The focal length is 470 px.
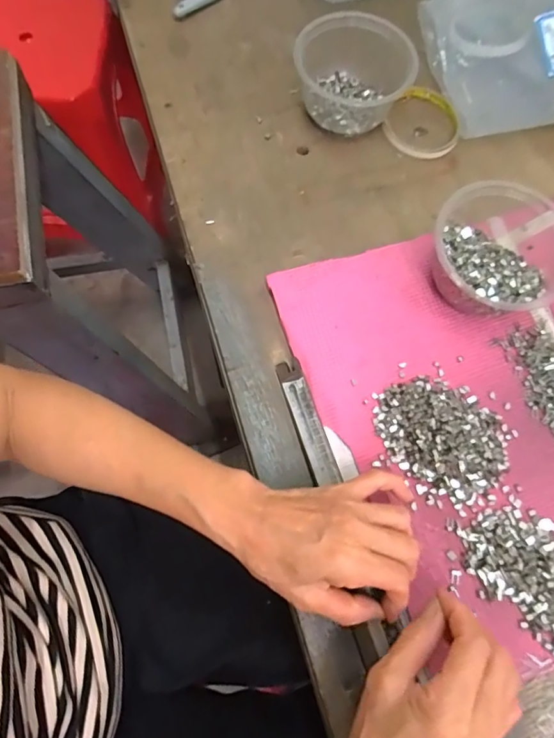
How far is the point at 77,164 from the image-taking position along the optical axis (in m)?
0.698

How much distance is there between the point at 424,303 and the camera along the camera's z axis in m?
0.427

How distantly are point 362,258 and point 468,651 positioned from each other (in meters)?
0.314

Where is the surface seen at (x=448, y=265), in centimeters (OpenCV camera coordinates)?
(14.0, -8.4, 38.7)

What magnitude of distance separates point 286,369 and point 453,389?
143 mm

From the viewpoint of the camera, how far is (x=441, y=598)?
30.6 centimetres

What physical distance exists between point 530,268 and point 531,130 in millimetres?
192

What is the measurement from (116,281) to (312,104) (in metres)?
0.817

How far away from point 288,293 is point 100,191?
1.640 ft

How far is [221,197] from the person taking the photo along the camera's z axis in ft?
1.521

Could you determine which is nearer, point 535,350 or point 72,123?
point 535,350

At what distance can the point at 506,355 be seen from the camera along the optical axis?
41.4 centimetres

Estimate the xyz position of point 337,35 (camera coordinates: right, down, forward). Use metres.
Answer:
(0.060, -0.332, 0.472)

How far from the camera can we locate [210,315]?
422mm

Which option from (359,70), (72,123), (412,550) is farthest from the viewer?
(72,123)

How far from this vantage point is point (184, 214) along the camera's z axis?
458 millimetres

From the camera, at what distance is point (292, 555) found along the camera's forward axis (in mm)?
303

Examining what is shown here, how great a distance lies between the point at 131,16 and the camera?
51.9 centimetres

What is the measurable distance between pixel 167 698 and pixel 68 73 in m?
1.037

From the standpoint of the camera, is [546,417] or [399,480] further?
[546,417]

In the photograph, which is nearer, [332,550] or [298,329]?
[332,550]

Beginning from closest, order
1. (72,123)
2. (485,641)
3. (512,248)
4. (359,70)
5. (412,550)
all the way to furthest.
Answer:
1. (485,641)
2. (412,550)
3. (512,248)
4. (359,70)
5. (72,123)

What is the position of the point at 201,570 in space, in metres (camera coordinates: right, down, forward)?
(-0.073, 0.194, 0.457)
